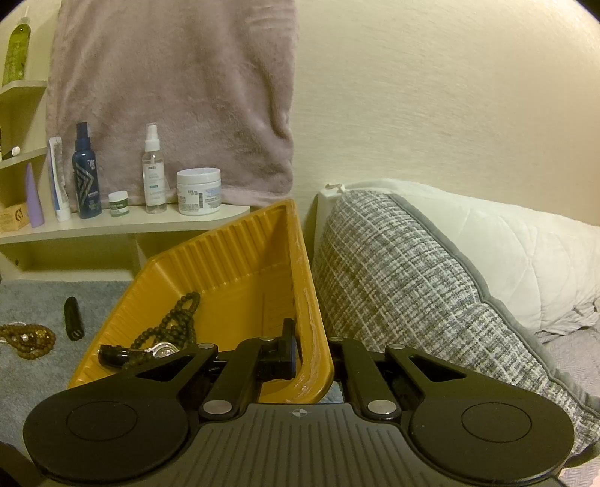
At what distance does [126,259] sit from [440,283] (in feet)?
1.556

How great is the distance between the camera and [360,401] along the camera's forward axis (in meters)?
0.058

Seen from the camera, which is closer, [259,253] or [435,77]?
[259,253]

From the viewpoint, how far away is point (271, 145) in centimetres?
38.4

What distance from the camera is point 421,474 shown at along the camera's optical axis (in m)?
0.034

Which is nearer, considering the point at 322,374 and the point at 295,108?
the point at 322,374

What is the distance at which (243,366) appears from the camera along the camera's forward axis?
0.245 feet

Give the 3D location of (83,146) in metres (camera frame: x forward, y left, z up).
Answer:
(0.303, 0.324, 0.167)

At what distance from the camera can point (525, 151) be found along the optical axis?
508 mm

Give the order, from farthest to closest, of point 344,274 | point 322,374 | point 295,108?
point 295,108 > point 344,274 > point 322,374

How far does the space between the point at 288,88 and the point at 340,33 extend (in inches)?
6.44

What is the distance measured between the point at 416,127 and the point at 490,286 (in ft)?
1.033

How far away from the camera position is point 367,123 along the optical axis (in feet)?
1.445

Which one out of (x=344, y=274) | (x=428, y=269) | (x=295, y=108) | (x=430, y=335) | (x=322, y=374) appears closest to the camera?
(x=322, y=374)

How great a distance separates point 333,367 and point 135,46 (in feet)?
1.555

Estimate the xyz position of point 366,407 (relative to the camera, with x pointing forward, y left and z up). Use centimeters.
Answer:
(5.5, -1.5, -3.4)

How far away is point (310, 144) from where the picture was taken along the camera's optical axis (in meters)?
0.443

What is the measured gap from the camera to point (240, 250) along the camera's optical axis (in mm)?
331

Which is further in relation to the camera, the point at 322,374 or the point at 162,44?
the point at 162,44

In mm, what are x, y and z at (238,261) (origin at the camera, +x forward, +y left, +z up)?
(334, 73, -5)

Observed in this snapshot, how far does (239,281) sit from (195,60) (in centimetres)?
32.3

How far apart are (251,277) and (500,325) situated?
26.8cm

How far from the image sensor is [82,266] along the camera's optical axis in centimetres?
40.6
